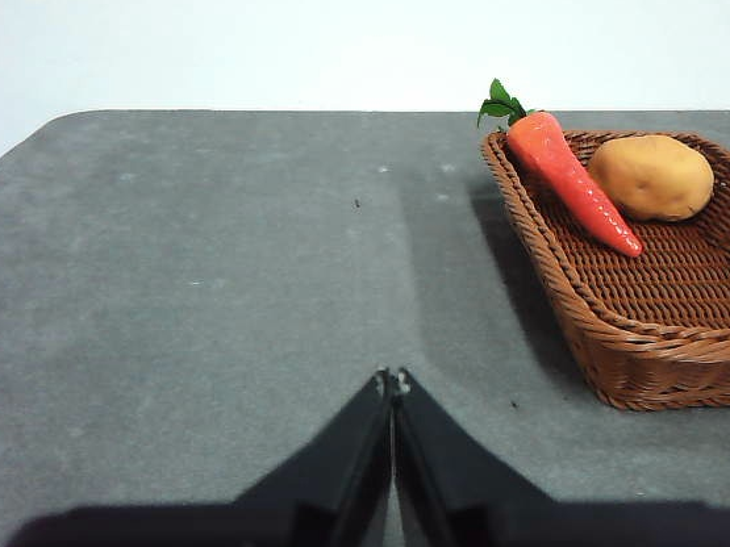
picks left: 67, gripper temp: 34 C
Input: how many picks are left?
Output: There are 67 picks left.
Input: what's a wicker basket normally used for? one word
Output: Storage
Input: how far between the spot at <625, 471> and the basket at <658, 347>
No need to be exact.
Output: 0.06m.
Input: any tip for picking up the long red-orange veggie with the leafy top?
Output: Grip it around the thick part of the body rather than by the leaves.
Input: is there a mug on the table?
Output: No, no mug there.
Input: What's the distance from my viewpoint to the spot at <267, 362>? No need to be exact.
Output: 0.33m.
